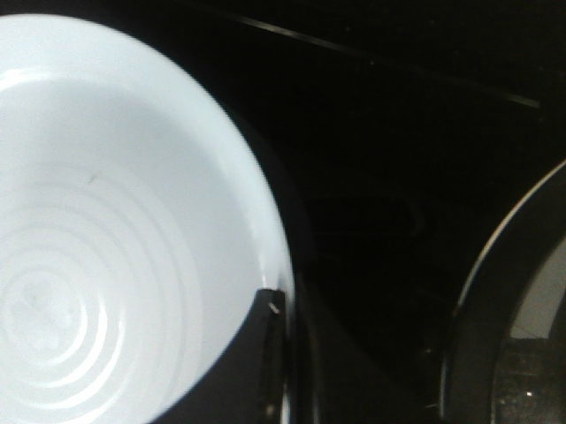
Of the pair the spot at x=270, y=397 and the spot at x=87, y=240, the one farther out is the spot at x=87, y=240.
The spot at x=231, y=245 has a depth from the camera of 13.0 cm.
The spot at x=133, y=306 appears at a camera distance of 14.0 cm.
From the lens, the spot at x=102, y=90 is about 14.2 cm away.
The range from the camera to the spot at x=195, y=252 is 13.5 cm.
